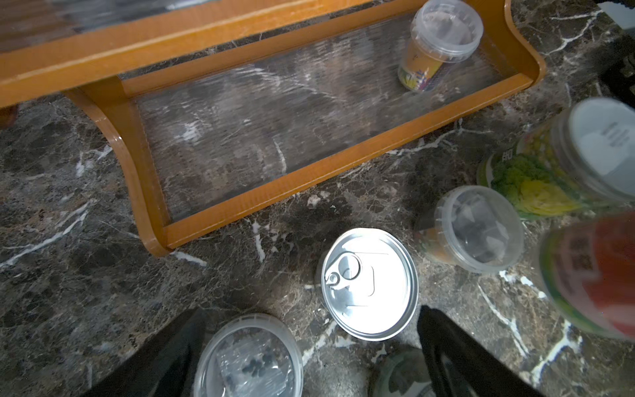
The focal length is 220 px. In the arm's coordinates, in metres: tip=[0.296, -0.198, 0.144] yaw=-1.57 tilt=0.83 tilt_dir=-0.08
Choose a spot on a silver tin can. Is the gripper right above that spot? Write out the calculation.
Silver tin can: pixel (367, 272)
Where the gripper would land: (301, 297)
Error right in the image ≈ 0.049 m
Error up in the image ≈ 0.020 m
Image right, in the arm's axes = (cos(yaw), sin(yaw)) = (cos(-1.57), sin(-1.57)) = (0.001, -1.000)
Image up, in the arm's axes = (-sin(yaw), cos(yaw)) = (1.000, 0.001)
Move = error right × image right + error up × image up = 0.049 × (0.001, -1.000) + 0.020 × (1.000, 0.001) = (0.020, -0.049) m
Target = tip + move = (0.296, -0.198) + (0.020, -0.049) = (0.316, -0.247) m
Distance to move = √(0.020² + (-0.049)²) = 0.053 m
Lined up (within 0.02 m)? 0.053 ≥ 0.02, so no
